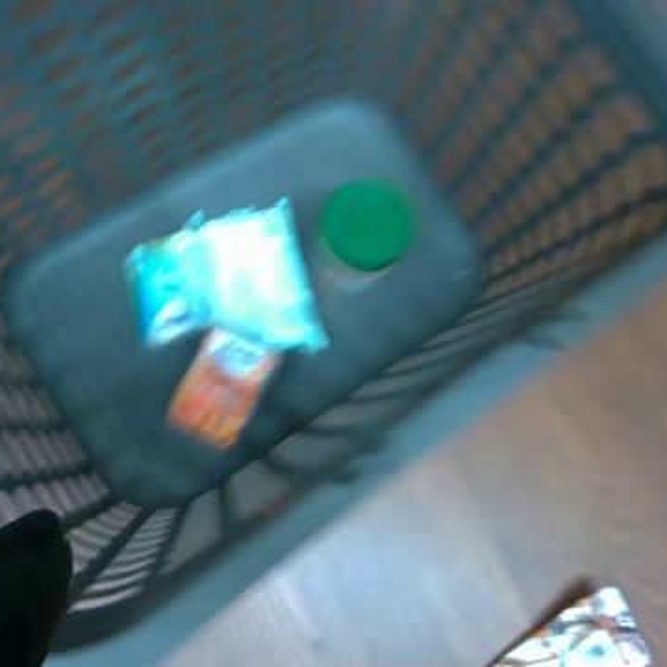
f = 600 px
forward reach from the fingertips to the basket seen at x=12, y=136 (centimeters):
30.0
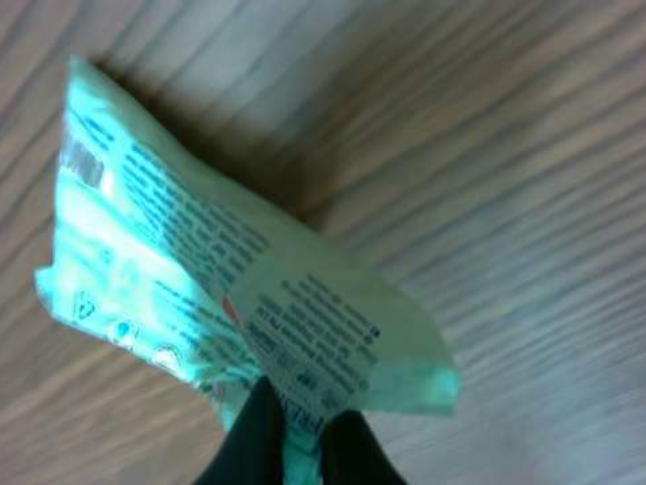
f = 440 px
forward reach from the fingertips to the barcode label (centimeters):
5.1
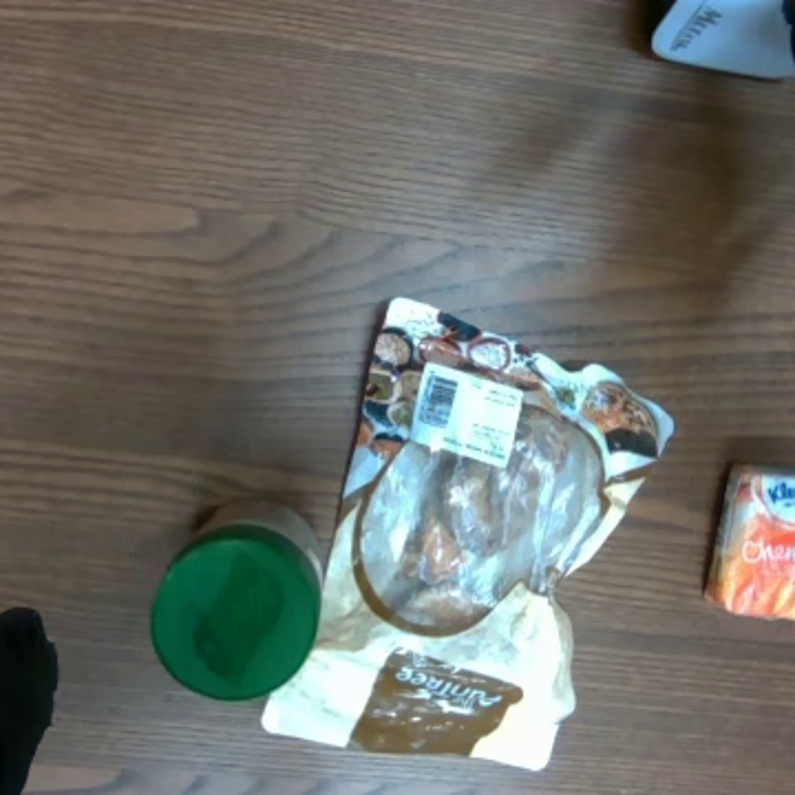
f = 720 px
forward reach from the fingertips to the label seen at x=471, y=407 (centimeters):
23.3
